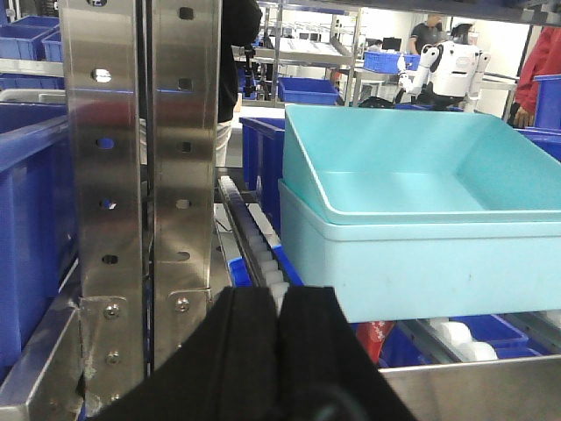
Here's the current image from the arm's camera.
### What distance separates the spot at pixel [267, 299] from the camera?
approximately 10.7 cm

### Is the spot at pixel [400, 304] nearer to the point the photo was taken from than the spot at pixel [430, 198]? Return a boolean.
true

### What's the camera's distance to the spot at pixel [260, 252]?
approximately 43.0 cm

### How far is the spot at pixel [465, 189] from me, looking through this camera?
approximately 63.7 cm

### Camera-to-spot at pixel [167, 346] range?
approximately 41.4 cm

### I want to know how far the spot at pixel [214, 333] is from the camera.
approximately 9.3 cm

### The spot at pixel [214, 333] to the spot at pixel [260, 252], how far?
approximately 33.8 cm

